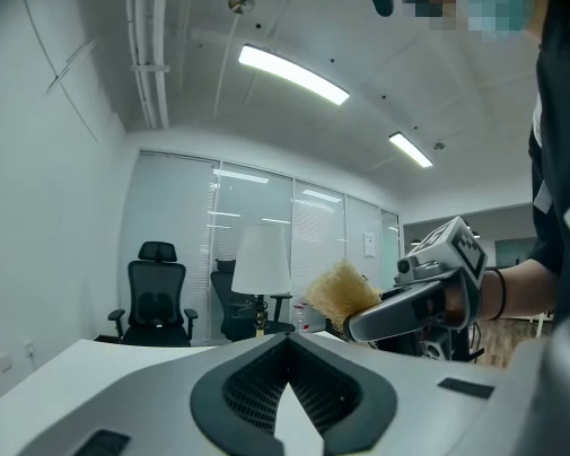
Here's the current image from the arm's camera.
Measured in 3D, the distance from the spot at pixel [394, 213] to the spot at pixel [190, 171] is 4.46 metres.
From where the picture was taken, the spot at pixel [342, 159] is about 3.35 metres away.
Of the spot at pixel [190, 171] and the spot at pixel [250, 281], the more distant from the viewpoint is the spot at pixel [190, 171].
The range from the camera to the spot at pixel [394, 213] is 3.95 metres.
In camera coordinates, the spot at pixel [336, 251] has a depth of 2.86 metres.
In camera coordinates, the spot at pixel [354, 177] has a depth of 3.43 metres.
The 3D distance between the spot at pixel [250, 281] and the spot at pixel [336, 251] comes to 2.68 metres.
